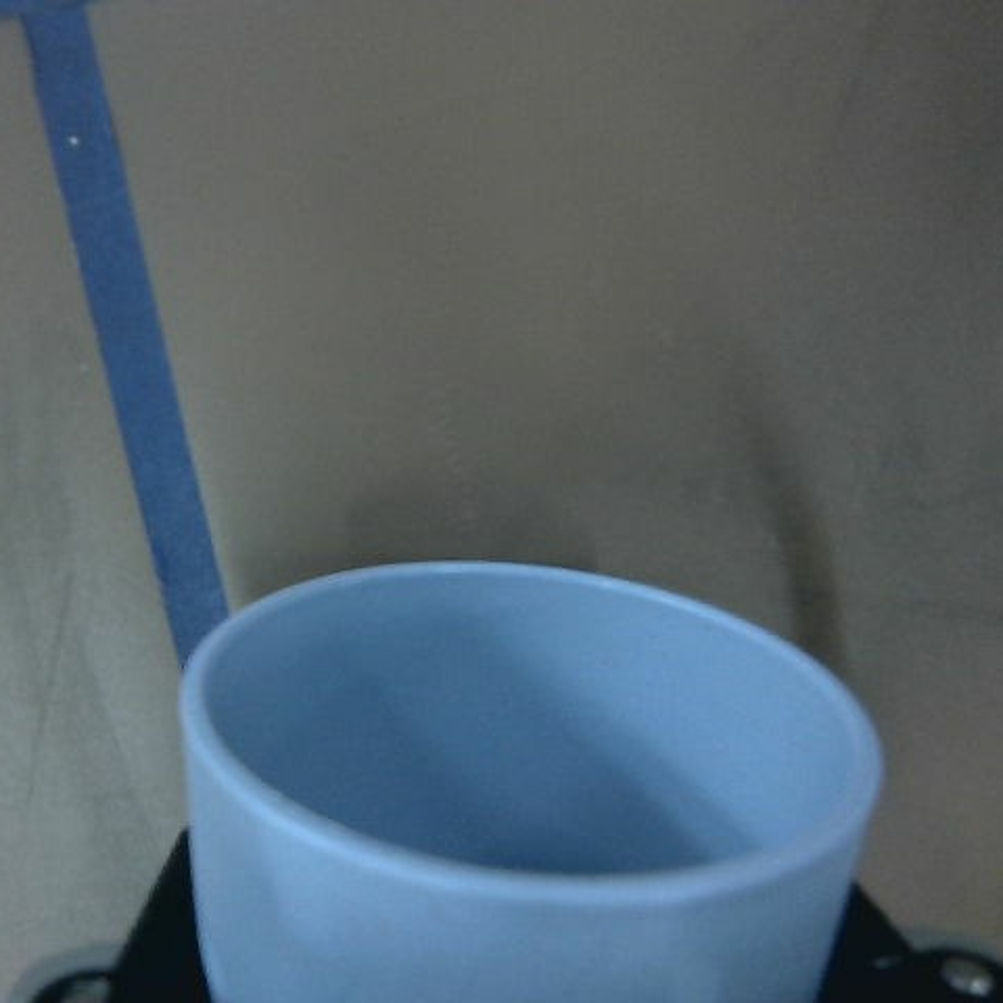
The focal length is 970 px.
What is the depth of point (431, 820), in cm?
14.9
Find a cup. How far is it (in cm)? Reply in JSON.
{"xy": [483, 782], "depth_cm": 14.9}
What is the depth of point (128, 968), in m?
0.11
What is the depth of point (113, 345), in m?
0.15
